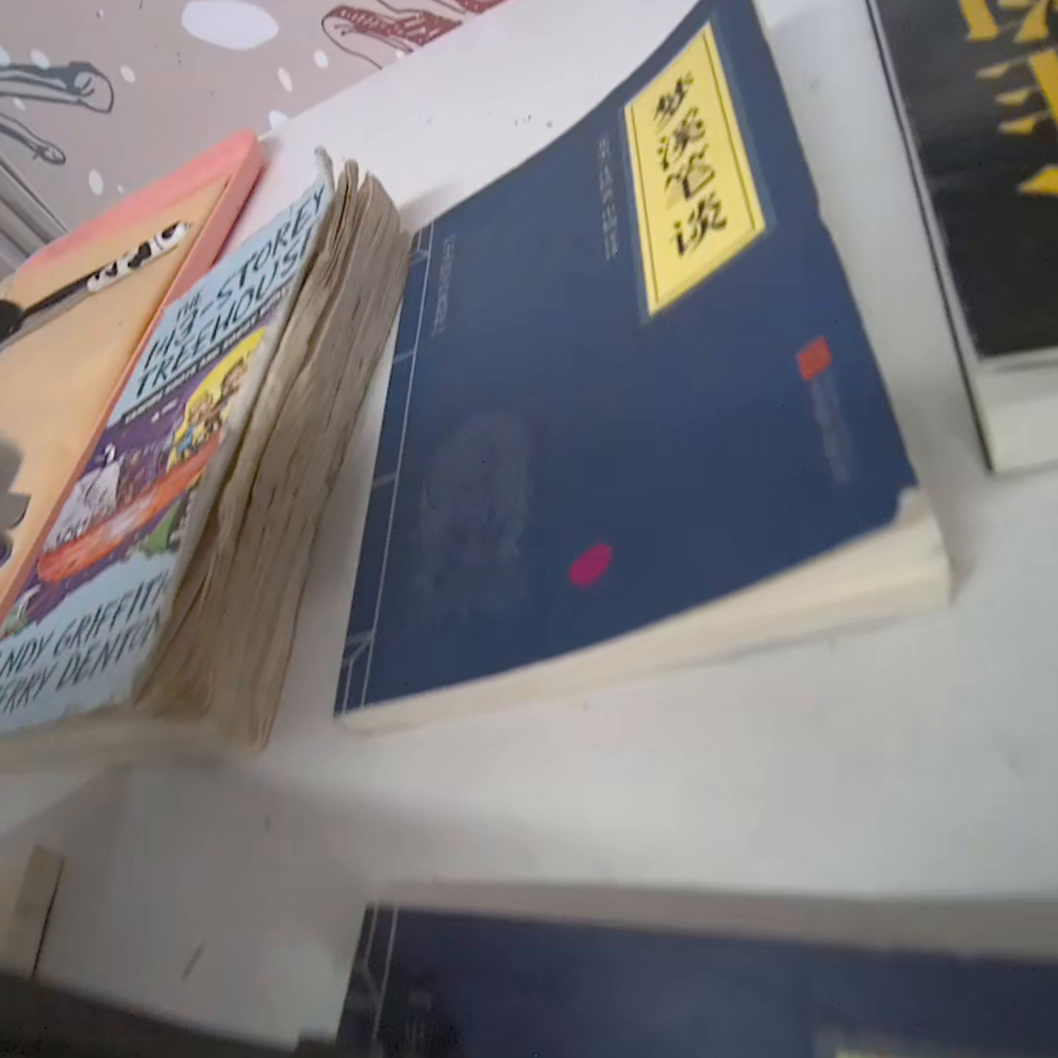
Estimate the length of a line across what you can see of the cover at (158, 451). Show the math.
Real span: about 15.9 cm
Edges: (34, 726), (260, 230)
Apparent span = sqrt((260 - 34)^2 + (726 - 230)^2) = 545 px
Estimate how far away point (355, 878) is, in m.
0.147
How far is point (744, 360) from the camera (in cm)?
13.3
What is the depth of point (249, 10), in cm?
44.2
